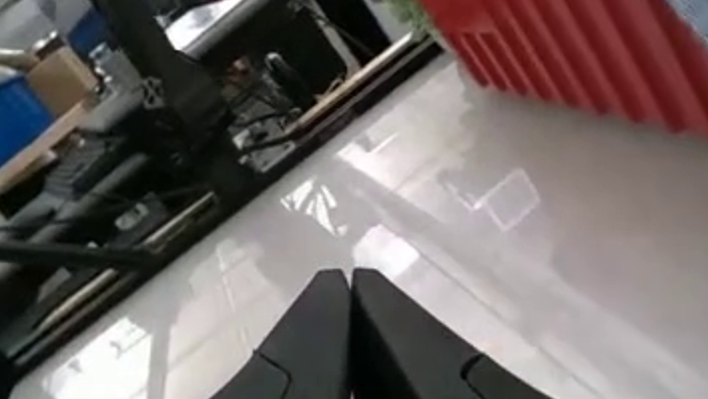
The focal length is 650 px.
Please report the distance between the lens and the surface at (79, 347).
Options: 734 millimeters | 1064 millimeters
734 millimeters
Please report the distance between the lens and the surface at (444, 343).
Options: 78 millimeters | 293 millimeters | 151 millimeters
78 millimeters
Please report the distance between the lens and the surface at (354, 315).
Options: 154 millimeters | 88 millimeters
88 millimeters
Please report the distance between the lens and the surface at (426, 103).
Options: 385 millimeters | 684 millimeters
684 millimeters
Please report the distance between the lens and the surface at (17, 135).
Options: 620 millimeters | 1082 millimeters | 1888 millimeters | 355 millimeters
1888 millimeters
